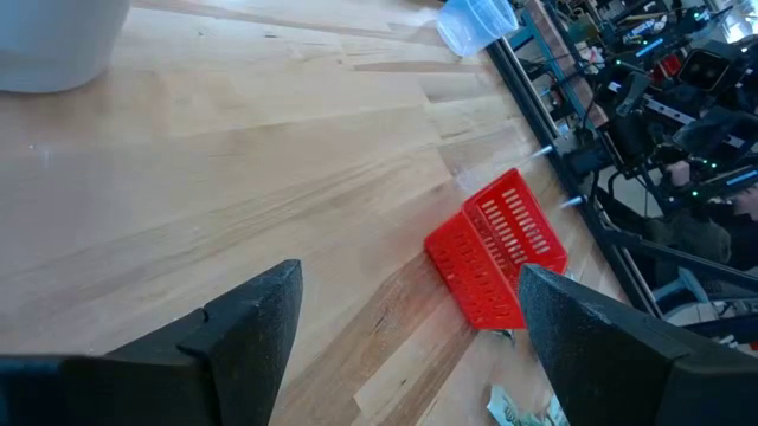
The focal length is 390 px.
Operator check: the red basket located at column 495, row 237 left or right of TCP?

right

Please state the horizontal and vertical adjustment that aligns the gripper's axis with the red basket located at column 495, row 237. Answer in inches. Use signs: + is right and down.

(4.5, 4.3)

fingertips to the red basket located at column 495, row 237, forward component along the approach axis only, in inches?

11.4

